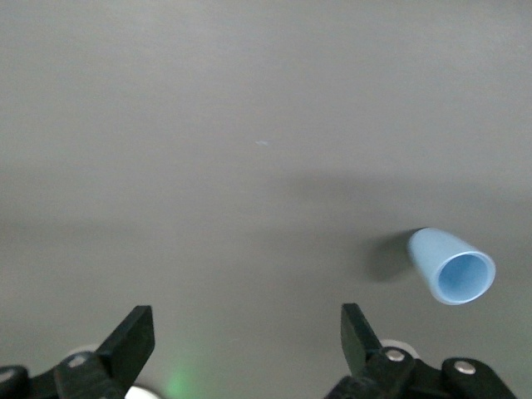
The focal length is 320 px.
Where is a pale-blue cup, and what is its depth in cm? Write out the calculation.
Location: (442, 259)
Opposite edges: (432, 293), (462, 241)
Span in the image = √((462 - 432)² + (293 - 241)²) = 60 px
True span ≈ 8.2 cm
Depth = focal length · true span / span in the image = 320 · 8.2 / 60 = 43.7 cm
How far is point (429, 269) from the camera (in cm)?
43.9
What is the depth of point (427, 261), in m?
0.447
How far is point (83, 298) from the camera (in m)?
0.528
